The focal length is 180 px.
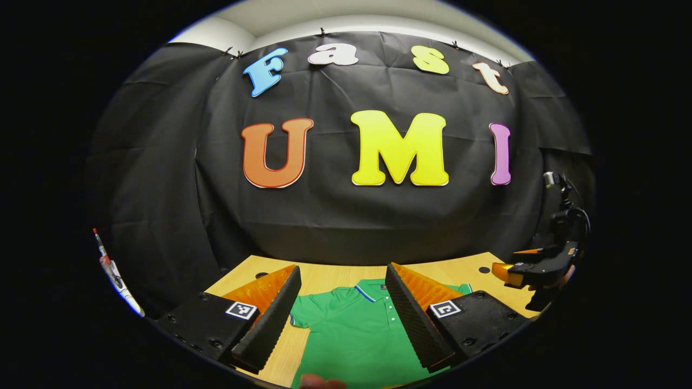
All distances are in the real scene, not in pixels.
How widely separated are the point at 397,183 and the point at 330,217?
254mm

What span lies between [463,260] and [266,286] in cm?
68.4

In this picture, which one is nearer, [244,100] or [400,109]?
[400,109]

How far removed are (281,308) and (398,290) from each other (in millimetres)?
83

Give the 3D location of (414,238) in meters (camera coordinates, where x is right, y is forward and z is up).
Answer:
(0.241, 0.549, -0.159)

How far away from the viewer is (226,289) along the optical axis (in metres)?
0.372

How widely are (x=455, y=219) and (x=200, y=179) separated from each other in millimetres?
1034

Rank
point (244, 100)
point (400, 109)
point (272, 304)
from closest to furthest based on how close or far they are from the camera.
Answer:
point (272, 304), point (400, 109), point (244, 100)

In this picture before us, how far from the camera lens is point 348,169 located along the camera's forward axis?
1.822 feet

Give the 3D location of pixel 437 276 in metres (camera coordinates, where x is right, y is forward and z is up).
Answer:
(0.297, 0.447, -0.289)

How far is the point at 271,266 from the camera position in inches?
21.90

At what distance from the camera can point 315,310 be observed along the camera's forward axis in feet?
1.141

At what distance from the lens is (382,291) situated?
421 millimetres

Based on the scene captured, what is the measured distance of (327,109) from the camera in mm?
546

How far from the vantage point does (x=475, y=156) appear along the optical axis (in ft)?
1.548

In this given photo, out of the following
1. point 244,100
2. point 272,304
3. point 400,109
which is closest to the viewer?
point 272,304

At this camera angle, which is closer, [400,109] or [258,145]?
[400,109]

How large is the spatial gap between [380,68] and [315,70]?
0.873ft

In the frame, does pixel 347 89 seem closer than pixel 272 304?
No

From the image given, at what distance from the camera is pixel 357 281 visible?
49.1cm

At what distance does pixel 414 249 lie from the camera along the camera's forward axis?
1.838 feet

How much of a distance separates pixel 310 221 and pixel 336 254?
16.8cm

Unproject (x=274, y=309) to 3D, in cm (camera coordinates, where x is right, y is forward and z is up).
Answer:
(-4.1, 7.5, -7.5)
